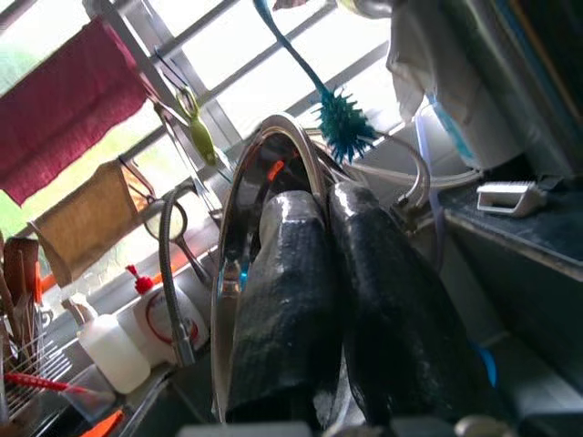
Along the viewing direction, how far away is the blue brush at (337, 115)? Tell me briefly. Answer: In this image, the depth of the blue brush at (337, 115) is roughly 421 millimeters.
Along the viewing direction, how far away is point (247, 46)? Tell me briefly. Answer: In this image, the depth of point (247, 46) is roughly 663 millimeters.
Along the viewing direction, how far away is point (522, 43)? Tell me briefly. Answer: In this image, the depth of point (522, 43) is roughly 326 millimeters.
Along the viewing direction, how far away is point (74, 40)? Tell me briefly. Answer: In this image, the depth of point (74, 40) is roughly 619 millimeters.
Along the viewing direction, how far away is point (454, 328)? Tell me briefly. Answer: In this image, the depth of point (454, 328) is roughly 66 millimeters.
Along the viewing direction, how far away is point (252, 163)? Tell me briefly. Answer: In this image, the depth of point (252, 163) is roughly 188 millimeters.
